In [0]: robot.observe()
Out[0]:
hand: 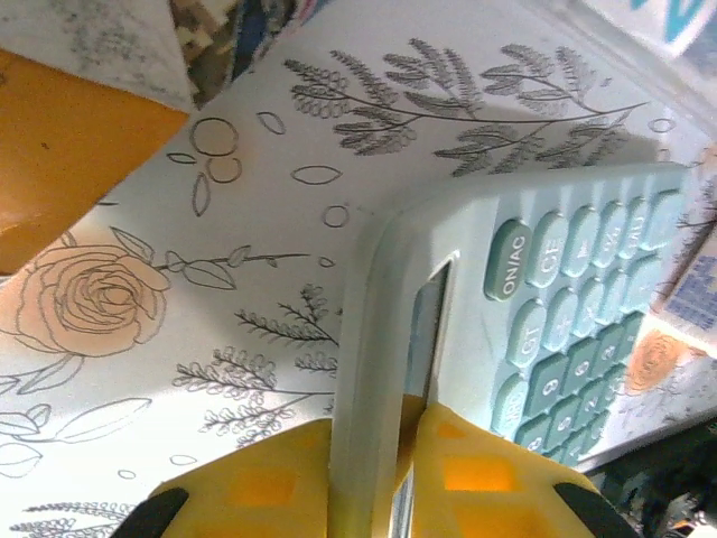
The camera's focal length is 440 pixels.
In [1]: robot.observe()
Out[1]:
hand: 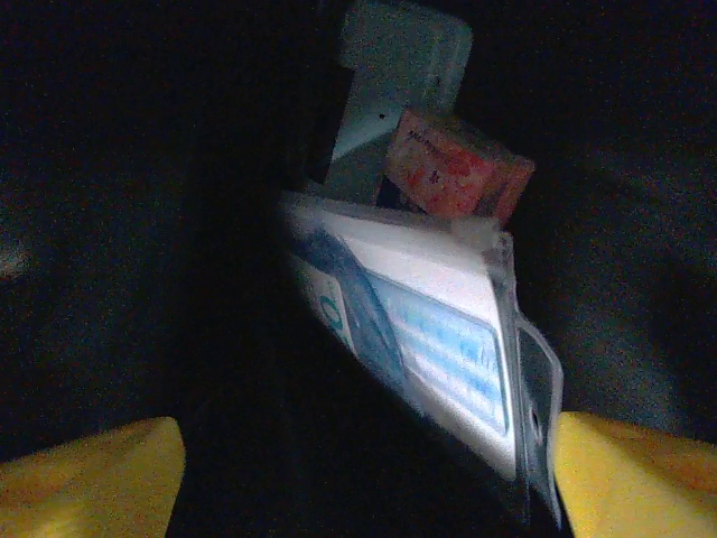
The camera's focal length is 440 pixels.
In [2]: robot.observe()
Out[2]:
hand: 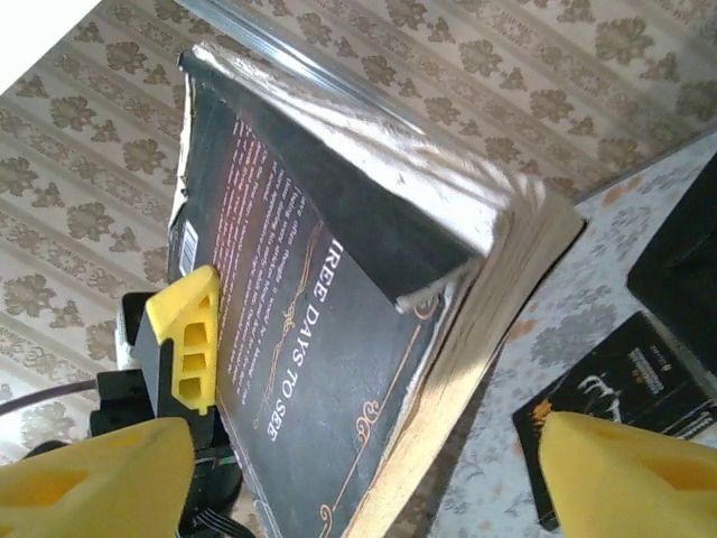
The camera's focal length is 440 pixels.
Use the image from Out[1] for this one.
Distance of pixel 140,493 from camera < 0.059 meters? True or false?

false

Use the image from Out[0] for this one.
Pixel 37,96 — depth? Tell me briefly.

Somewhere near 0.064 meters.

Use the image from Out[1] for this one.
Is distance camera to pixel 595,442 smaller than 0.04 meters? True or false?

false

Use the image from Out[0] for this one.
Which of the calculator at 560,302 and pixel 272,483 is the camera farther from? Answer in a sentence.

My answer is the calculator at 560,302.

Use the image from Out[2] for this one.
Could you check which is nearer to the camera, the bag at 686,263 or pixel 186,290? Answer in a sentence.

That would be pixel 186,290.

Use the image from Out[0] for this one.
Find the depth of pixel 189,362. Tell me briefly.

Maybe 0.103 meters.

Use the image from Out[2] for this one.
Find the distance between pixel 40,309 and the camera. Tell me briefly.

Somewhere near 0.654 meters.

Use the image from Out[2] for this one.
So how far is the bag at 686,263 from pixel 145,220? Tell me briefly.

Somewhere around 0.727 meters.

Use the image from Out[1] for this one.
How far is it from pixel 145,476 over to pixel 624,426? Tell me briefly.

Approximately 0.088 meters.

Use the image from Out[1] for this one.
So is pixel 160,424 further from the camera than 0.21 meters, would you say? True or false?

false

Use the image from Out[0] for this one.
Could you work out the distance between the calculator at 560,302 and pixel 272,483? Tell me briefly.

Around 0.084 meters, point to point.

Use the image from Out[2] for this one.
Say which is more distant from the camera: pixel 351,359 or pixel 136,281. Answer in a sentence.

It would be pixel 136,281.

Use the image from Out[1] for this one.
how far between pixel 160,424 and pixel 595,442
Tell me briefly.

0.082 meters

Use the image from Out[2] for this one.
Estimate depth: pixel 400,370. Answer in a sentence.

I'd estimate 0.098 meters.

